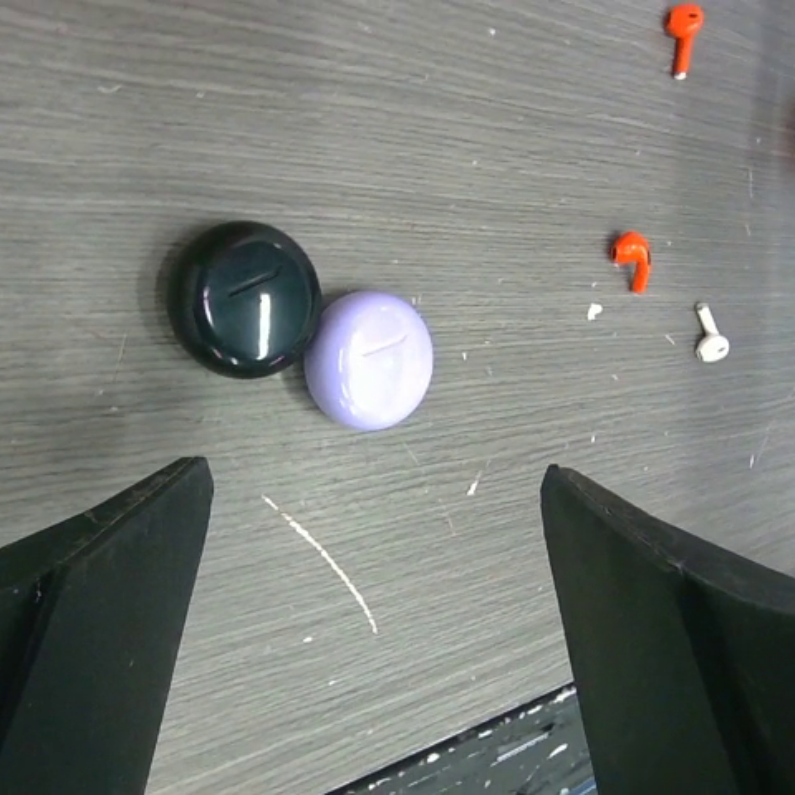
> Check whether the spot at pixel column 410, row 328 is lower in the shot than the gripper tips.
No
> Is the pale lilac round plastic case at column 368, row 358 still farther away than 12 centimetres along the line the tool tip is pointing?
No
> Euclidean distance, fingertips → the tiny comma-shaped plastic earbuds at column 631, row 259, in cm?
Approximately 21.9 centimetres
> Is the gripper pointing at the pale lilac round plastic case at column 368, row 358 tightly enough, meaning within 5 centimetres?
Yes
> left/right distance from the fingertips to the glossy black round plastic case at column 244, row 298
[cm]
3.9 centimetres left
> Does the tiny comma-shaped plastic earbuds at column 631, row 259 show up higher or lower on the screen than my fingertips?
Higher
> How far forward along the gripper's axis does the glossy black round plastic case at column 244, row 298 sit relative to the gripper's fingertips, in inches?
Approximately 2.5 inches
